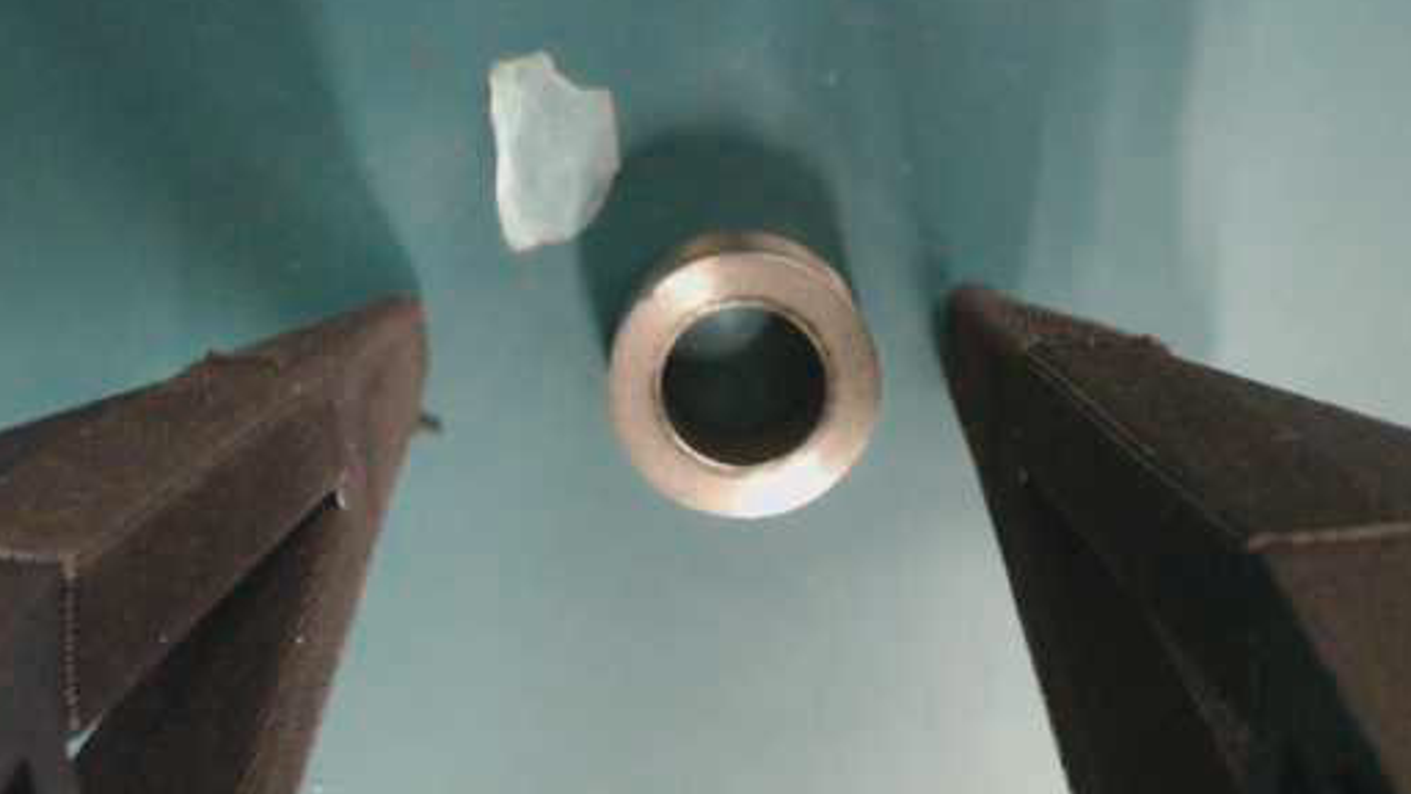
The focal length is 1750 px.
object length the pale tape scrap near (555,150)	1.6 cm.
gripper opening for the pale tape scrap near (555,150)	1.0 cm.
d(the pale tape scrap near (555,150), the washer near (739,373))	2.5 cm.
